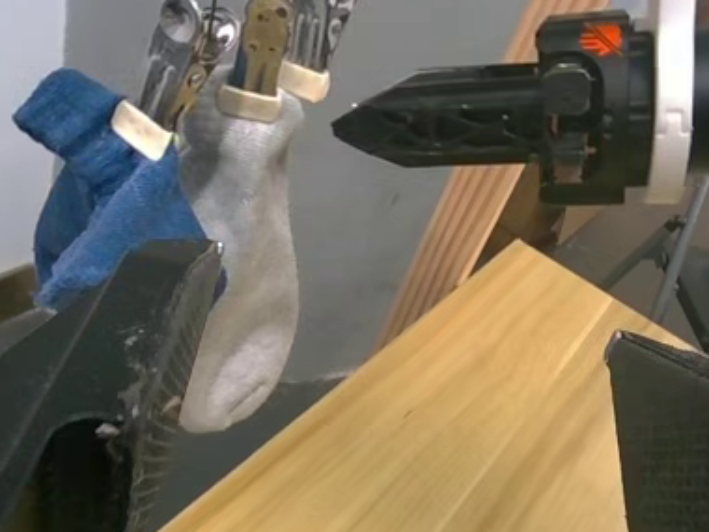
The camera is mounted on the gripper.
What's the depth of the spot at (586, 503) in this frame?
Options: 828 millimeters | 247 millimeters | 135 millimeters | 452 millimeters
452 millimeters
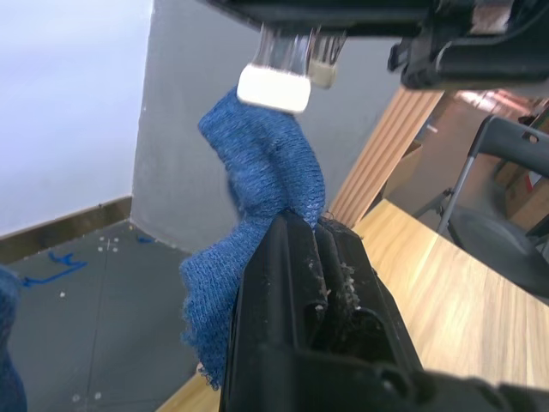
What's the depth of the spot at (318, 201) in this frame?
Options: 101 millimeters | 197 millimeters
101 millimeters
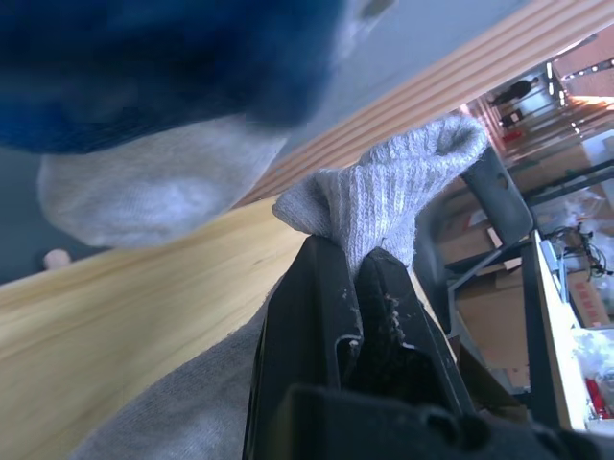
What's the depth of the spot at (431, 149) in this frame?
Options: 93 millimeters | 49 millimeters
93 millimeters
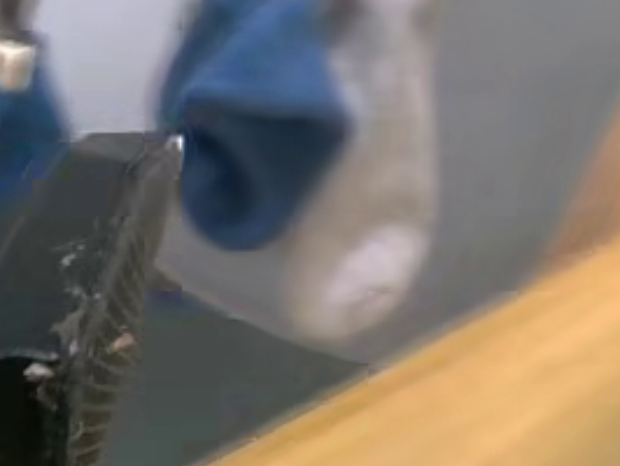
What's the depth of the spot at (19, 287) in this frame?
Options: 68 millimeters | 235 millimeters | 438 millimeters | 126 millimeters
68 millimeters
